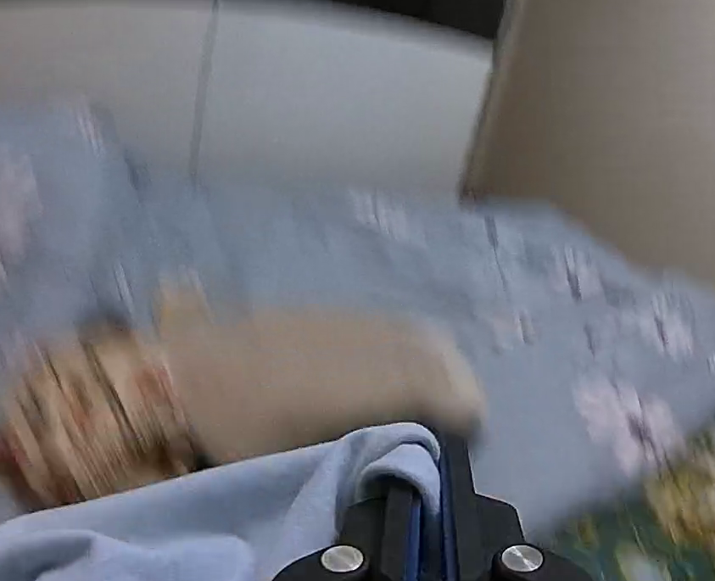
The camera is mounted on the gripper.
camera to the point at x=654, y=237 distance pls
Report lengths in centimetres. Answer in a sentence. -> In camera coordinates, the point at x=654, y=237 has a depth of 216.3 cm.
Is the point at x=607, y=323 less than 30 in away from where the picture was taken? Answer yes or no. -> No
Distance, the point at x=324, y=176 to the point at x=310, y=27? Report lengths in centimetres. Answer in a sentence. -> The segment joining the point at x=324, y=176 and the point at x=310, y=27 has a length of 49.4 cm.
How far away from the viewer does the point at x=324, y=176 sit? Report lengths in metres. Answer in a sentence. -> The point at x=324, y=176 sits 1.678 m from the camera.
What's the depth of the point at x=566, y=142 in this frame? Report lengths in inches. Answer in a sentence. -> The distance between the lens and the point at x=566, y=142 is 103.2 in.
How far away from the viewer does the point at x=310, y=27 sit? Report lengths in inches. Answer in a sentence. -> From the viewpoint of this photo, the point at x=310, y=27 is 54.9 in away.
